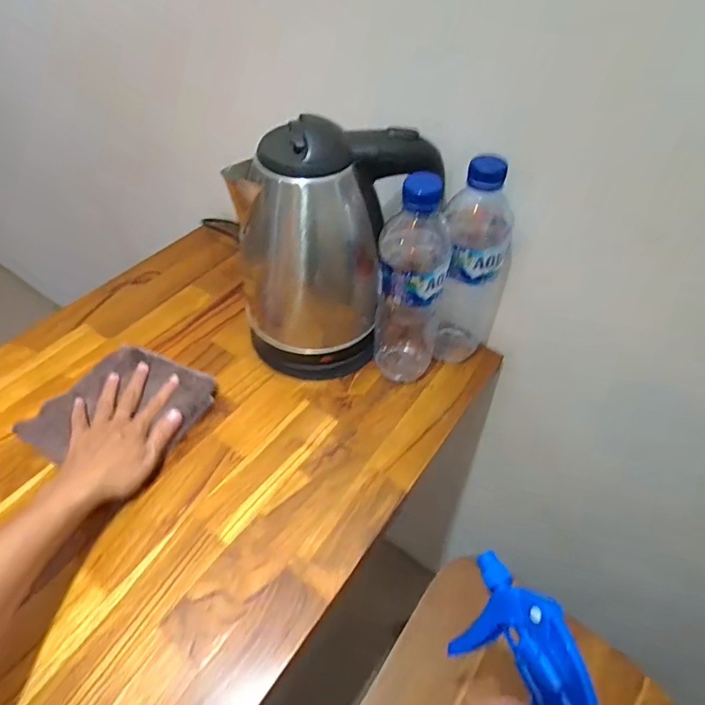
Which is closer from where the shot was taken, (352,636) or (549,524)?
(549,524)

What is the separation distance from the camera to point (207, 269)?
26.71 inches

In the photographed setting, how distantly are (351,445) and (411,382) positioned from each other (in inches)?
4.23

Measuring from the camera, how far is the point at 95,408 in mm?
472

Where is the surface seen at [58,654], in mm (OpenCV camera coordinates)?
(-228, 234, 349)

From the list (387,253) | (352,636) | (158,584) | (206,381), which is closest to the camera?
(158,584)

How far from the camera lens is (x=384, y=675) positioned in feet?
1.829

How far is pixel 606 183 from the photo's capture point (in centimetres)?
89.1

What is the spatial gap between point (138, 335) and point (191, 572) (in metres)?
0.311

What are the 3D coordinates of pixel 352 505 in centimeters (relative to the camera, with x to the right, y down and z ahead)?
(0.0, 14.3, 42.5)

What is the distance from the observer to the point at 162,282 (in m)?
0.642

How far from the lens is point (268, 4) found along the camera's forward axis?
34.84 inches

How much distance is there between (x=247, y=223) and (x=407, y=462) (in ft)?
0.905

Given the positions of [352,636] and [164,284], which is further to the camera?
[352,636]

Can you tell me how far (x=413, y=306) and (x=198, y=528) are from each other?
11.08 inches

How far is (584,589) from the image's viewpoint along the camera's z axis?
713 millimetres

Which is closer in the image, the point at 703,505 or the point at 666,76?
the point at 703,505

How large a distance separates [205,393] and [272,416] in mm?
77

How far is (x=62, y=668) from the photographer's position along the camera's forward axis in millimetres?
343

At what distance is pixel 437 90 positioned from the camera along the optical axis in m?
0.517

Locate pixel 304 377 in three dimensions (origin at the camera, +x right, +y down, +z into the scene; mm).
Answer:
(-56, 29, 527)

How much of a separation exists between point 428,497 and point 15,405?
2.372 ft

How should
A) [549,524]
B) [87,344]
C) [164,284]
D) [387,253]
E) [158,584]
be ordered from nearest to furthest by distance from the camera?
[158,584]
[387,253]
[87,344]
[164,284]
[549,524]
